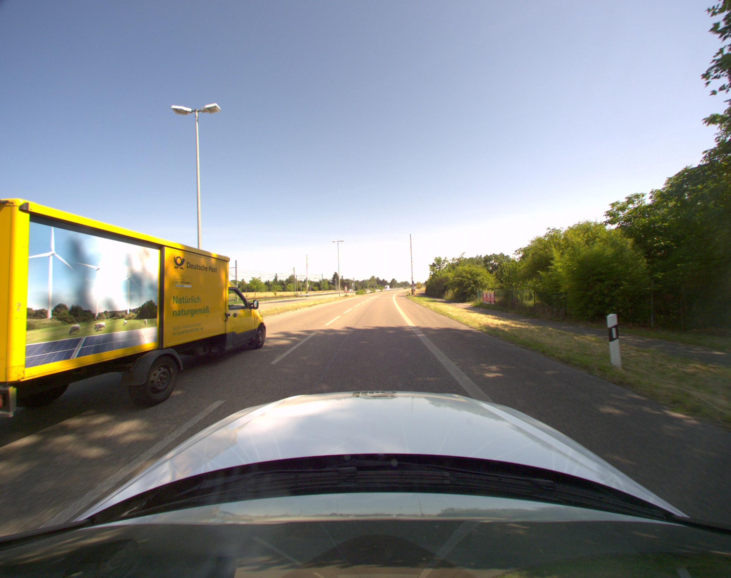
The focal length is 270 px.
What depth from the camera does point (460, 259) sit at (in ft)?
183

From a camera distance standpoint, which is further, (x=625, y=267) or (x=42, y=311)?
(x=625, y=267)

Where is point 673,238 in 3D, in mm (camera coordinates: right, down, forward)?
(18658, -2975, 16844)

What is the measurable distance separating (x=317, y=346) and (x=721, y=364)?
8.96 m

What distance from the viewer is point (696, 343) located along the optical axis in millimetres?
8417

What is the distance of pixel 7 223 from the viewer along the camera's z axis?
2.20 metres

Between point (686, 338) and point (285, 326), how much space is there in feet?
45.6

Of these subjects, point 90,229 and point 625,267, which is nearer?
point 90,229

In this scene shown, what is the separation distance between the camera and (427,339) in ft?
26.6

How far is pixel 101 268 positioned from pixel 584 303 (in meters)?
17.5

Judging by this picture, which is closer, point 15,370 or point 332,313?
point 15,370

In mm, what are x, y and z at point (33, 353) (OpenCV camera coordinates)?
(-2897, 562, 2350)

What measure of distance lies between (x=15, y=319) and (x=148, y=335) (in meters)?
1.32

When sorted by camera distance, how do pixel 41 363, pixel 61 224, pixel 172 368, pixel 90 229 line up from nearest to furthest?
pixel 41 363 < pixel 61 224 < pixel 90 229 < pixel 172 368

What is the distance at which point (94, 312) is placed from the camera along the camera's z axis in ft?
9.31

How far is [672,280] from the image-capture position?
39.7 feet

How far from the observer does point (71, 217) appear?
2647 millimetres

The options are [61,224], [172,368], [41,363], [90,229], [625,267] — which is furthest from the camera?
[625,267]

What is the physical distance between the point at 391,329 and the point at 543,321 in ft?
30.9

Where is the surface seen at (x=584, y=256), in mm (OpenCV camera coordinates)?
(10666, -1493, 13664)

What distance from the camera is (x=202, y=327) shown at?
15.6 ft

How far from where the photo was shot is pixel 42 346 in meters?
2.42

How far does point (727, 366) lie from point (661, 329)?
25.6 ft
